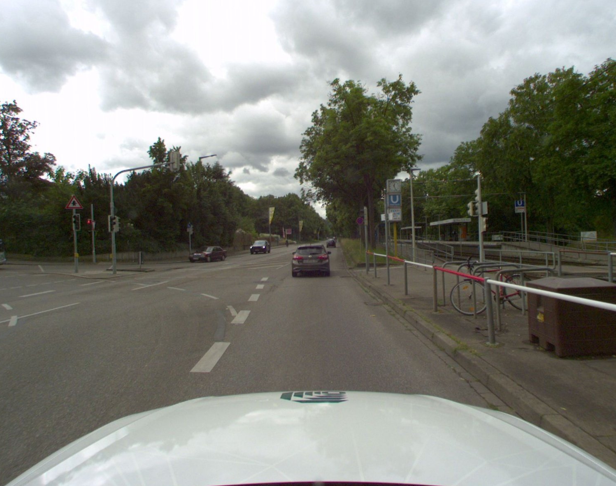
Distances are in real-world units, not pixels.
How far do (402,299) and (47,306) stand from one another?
952 centimetres

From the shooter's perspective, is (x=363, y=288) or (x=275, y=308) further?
(x=363, y=288)

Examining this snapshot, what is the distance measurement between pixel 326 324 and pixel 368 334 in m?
1.07

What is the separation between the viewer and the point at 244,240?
6617 cm

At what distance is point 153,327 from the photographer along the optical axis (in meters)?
7.57

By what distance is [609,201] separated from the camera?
27306 mm

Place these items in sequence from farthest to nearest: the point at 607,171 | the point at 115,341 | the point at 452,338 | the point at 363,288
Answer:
the point at 607,171
the point at 363,288
the point at 115,341
the point at 452,338

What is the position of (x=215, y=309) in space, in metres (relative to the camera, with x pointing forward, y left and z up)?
(9.63, 2.25, -1.57)

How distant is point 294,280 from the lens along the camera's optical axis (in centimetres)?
1705

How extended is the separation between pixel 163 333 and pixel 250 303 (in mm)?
3490

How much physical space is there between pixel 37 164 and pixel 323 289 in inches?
1153

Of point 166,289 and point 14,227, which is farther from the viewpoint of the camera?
point 14,227

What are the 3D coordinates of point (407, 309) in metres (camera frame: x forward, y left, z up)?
(8.28, -2.06, -1.35)

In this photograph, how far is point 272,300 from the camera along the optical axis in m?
11.1

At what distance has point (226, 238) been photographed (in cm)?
5197

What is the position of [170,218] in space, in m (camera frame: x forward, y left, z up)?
(36.47, 12.53, 2.24)

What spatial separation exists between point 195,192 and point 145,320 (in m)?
35.7

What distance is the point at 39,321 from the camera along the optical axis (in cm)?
861

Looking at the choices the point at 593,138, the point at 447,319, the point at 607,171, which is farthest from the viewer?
the point at 593,138

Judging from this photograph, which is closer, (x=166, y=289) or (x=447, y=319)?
(x=447, y=319)

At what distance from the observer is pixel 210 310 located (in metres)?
9.35

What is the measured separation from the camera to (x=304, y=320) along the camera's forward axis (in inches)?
319

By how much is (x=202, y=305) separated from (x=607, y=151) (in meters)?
24.9
